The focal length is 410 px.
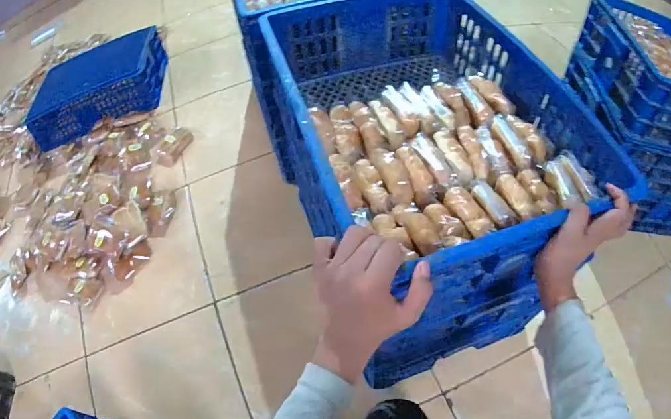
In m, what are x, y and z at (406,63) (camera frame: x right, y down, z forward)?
(0.149, -0.327, 0.854)

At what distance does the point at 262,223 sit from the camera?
3.452ft

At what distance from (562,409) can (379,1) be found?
73.9cm

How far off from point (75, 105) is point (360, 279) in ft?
4.995

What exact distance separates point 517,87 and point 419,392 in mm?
641

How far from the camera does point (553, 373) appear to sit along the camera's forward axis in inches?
14.30

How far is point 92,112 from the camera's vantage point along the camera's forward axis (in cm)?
133.5

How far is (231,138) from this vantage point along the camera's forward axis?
126.7cm

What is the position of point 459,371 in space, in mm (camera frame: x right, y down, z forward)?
(266, 342, 792)

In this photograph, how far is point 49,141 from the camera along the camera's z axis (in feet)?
4.380

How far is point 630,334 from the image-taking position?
802mm

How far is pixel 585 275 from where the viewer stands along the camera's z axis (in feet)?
3.000

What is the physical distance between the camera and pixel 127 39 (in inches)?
55.46

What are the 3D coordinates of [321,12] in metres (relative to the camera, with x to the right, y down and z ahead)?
(-0.031, -0.373, 0.701)

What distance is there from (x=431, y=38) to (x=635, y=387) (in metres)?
0.936

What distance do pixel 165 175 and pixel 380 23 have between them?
801mm

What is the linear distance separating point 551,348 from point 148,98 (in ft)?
4.807

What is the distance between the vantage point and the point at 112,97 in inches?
52.49
